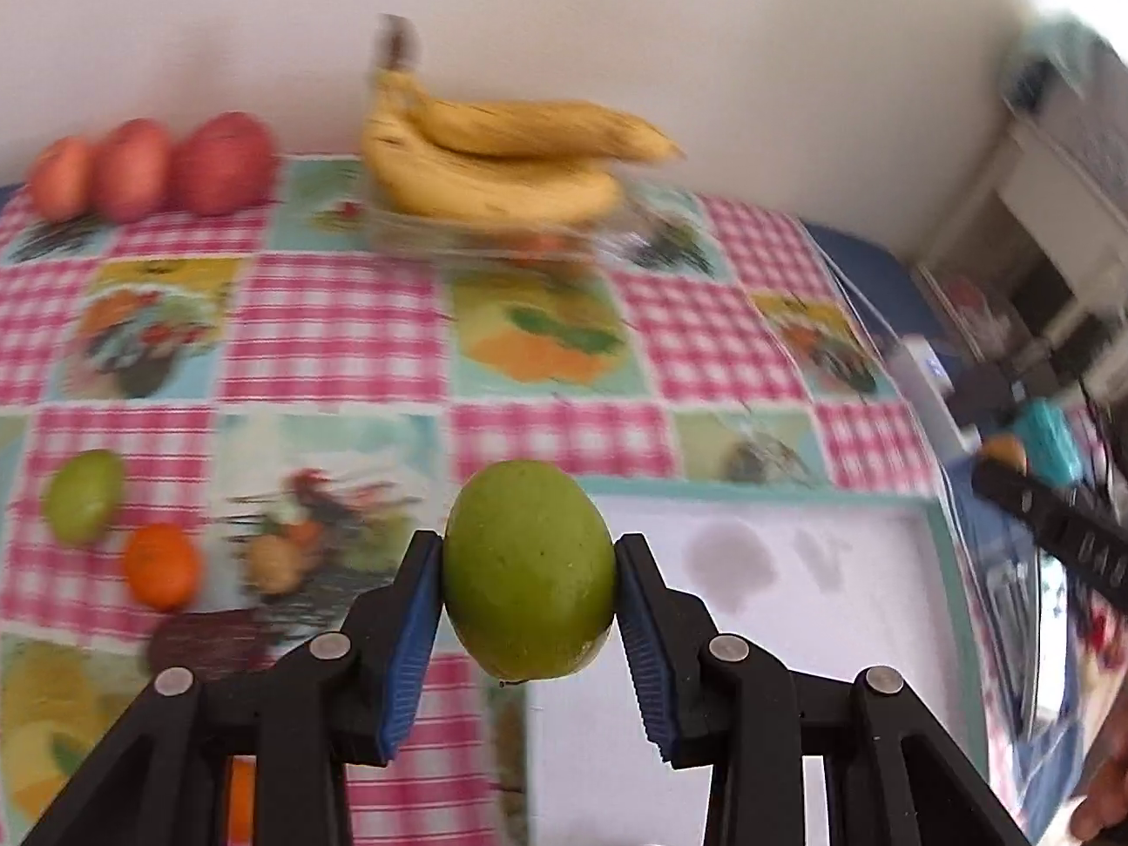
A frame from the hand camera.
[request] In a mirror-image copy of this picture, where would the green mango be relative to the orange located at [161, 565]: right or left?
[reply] left
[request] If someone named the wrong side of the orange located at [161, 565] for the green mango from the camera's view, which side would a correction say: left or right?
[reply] right
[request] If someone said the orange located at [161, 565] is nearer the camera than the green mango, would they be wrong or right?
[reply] wrong
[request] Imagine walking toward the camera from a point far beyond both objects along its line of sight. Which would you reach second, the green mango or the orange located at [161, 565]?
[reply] the green mango
